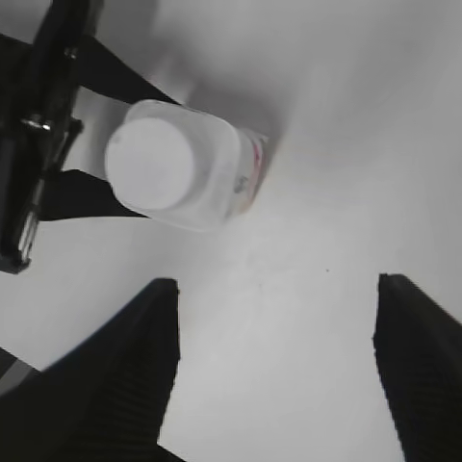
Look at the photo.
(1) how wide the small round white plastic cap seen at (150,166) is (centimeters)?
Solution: ~3.7 cm
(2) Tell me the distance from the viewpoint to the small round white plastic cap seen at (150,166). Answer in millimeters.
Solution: ~192 mm
